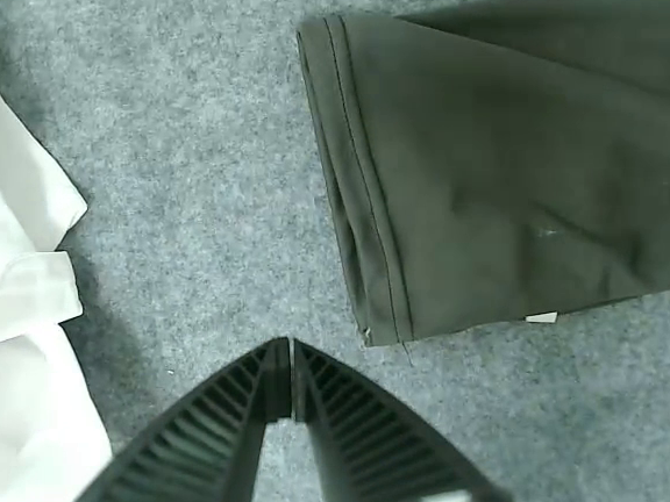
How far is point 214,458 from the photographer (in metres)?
0.089

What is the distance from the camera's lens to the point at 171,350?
0.266m

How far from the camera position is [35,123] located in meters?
0.260

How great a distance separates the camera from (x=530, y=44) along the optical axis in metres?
0.244

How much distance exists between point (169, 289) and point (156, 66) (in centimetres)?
10.9

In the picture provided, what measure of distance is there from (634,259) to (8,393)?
29.4cm

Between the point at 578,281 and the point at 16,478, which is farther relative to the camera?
the point at 578,281

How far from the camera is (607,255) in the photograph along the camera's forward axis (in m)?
0.247

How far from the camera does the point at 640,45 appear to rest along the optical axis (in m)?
0.241

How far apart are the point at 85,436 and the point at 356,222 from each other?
0.508 feet

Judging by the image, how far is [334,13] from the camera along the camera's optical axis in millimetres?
250

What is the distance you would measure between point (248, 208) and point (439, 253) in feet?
0.312

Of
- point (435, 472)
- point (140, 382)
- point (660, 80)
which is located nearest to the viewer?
point (435, 472)

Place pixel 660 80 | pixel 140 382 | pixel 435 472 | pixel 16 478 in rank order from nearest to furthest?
pixel 435 472 < pixel 16 478 < pixel 660 80 < pixel 140 382

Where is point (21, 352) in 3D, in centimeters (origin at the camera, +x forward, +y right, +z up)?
(24.6, -14.9, -4.8)

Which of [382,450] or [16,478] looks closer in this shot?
[382,450]

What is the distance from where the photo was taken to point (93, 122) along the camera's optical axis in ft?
0.847

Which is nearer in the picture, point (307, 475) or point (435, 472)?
point (435, 472)

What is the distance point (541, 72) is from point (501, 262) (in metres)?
0.088

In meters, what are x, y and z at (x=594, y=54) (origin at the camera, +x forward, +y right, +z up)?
(0.242, 0.117, 0.089)

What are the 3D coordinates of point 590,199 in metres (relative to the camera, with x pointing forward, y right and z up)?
(0.245, 0.117, 0.024)

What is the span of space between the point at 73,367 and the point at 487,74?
0.231 metres

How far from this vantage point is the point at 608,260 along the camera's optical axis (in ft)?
0.811
